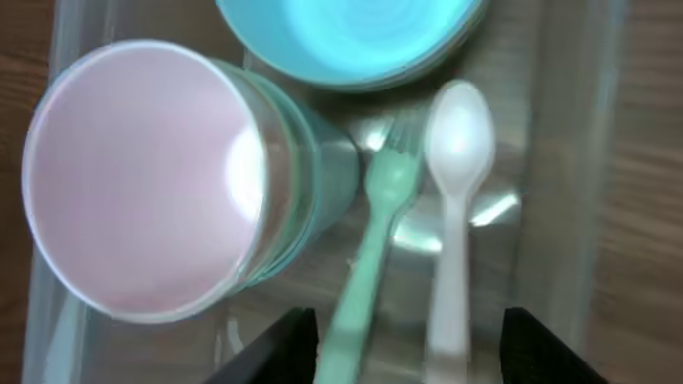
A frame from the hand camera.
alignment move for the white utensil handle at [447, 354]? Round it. Correction is 1 inch to the right and 4 inches down.
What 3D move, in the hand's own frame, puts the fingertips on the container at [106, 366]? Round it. 7 inches to the left, 6 inches down and 5 inches forward, gripper frame.
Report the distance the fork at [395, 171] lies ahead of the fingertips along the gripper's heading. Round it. Estimated 5 inches.
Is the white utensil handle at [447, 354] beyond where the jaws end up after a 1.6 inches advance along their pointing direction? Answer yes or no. Yes.
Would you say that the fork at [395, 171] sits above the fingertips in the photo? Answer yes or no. Yes.
